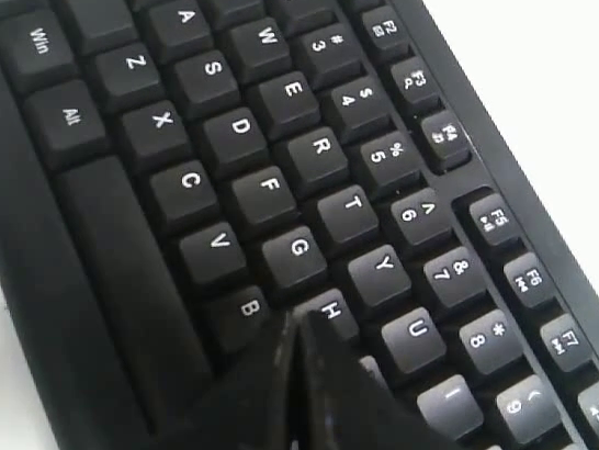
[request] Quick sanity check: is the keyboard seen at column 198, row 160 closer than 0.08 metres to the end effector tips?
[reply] Yep.
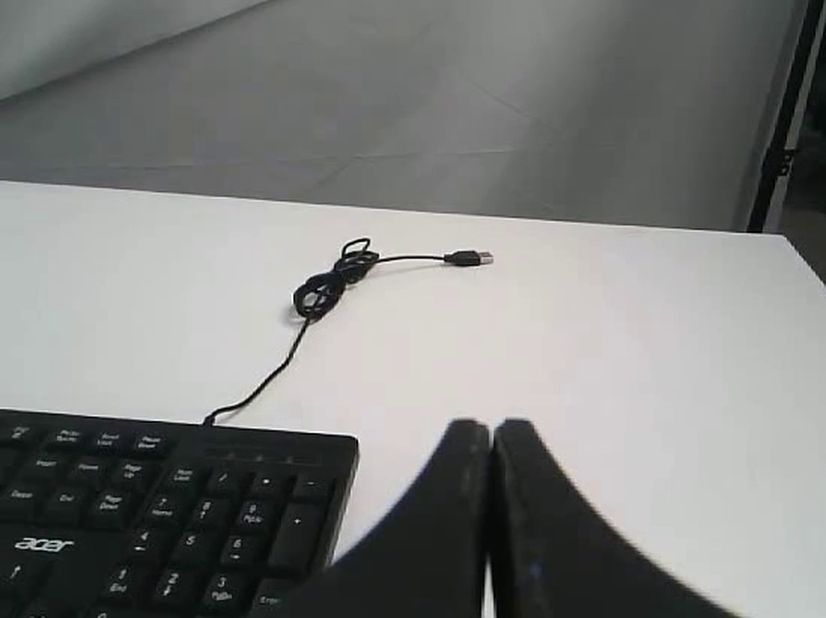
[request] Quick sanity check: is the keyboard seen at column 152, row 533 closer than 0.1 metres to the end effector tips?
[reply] Nope.
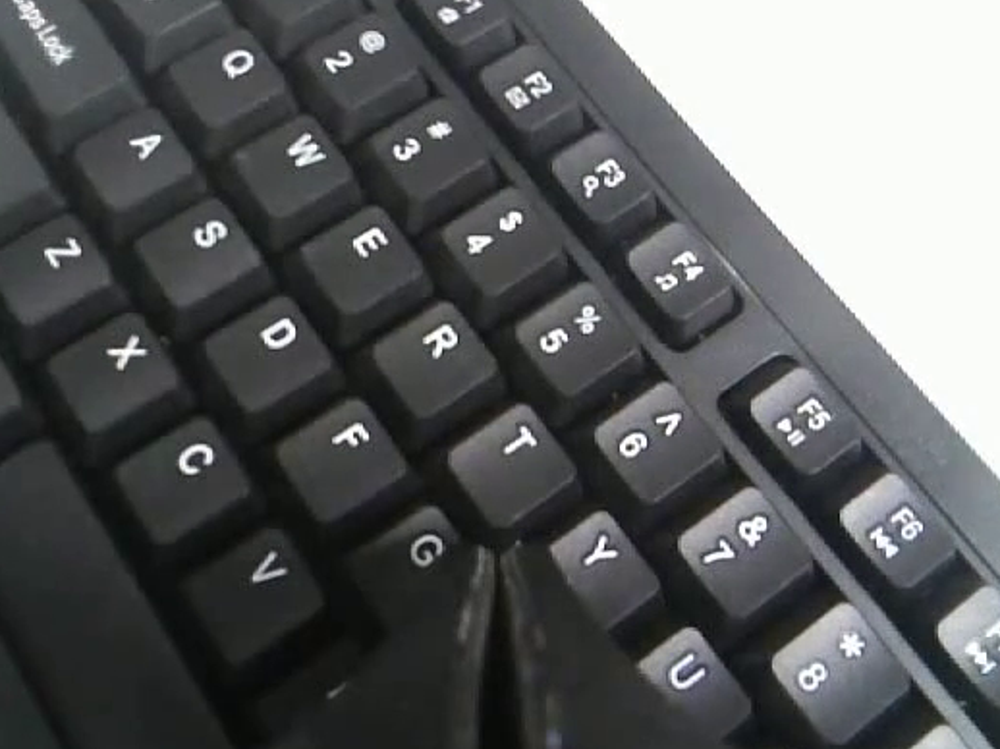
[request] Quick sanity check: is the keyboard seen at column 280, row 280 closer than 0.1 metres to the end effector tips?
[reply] Yep.
